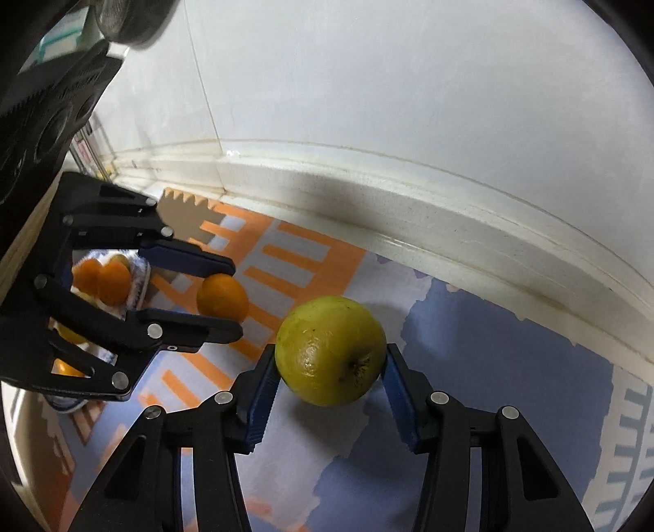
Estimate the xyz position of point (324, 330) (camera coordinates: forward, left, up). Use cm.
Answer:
(9.7, 0.2, -1.9)

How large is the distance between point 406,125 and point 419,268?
0.325 feet

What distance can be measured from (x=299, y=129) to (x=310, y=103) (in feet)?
0.09

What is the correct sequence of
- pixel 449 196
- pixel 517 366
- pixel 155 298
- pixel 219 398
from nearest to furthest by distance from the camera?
pixel 219 398, pixel 517 366, pixel 449 196, pixel 155 298

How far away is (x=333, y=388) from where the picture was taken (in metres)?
0.10

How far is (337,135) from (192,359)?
18.8 cm

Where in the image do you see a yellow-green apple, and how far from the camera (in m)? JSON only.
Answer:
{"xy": [330, 350], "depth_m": 0.094}

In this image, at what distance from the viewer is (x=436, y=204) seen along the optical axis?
15.3 cm

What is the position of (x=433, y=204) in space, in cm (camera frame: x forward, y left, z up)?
(15.3, -6.9, 5.2)

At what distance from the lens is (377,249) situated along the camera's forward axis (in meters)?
0.19

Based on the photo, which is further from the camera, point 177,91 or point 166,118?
point 166,118

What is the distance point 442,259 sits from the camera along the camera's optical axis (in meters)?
0.18

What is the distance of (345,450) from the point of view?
0.357ft

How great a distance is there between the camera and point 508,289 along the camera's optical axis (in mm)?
154

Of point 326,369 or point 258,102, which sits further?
point 258,102

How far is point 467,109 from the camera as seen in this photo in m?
0.10

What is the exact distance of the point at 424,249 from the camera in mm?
183

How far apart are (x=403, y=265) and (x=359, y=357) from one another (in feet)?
0.30
